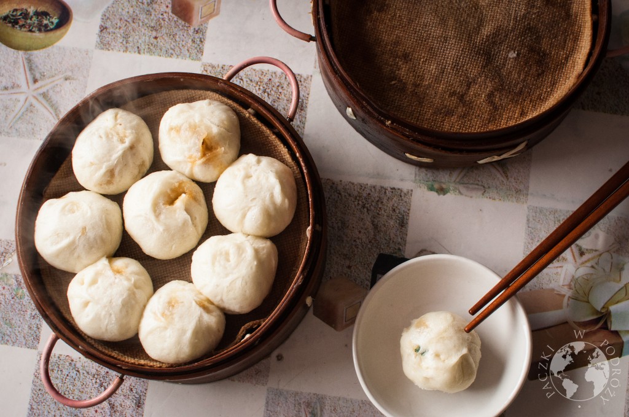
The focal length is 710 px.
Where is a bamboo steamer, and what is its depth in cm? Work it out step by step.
Pixel: (290, 242)
Endpoints: (46, 141), (308, 307)
Size in the image = sqrt((308 - 46)**2 + (307 - 141)**2) = 310 px
Actual size ~ 21.4 cm
Depth = focal length * actual size / size in the image = 710 * 21.4 / 310 = 49.0 cm
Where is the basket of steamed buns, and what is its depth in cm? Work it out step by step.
Pixel: (172, 226)
Endpoints: (72, 110), (276, 347)
Size in the image = sqrt((276 - 72)**2 + (347 - 110)**2) = 313 px
Actual size ~ 21.2 cm
Depth = focal length * actual size / size in the image = 710 * 21.2 / 313 = 48.1 cm
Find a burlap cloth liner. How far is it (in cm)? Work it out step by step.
Pixel: (181, 263)
Endpoints: (86, 339), (273, 135)
Size in the image = sqrt((273 - 86)**2 + (339 - 135)**2) = 277 px
Actual size ~ 19.3 cm
Depth = focal length * actual size / size in the image = 710 * 19.3 / 277 = 49.5 cm
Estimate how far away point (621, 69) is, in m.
0.56
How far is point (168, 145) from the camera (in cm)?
48.9
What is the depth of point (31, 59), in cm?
58.8
